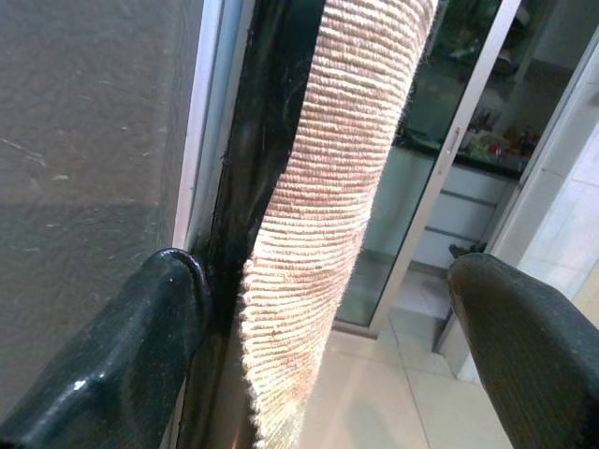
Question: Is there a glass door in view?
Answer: Yes, there is.

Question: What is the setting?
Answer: It is an indoor space in a home, with a kitchen-like area in the background.

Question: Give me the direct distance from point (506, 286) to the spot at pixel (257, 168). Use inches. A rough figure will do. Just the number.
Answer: 2

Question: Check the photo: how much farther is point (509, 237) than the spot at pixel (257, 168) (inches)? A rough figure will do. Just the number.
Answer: 44

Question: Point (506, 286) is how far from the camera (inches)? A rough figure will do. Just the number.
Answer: 3

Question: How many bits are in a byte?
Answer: Eight bits

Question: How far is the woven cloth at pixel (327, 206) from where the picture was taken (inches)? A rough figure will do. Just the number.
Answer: 3

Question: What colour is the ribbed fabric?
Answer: The ribbed fabric is beige with a pinkish tint.

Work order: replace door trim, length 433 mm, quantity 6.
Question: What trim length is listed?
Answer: 433 mm

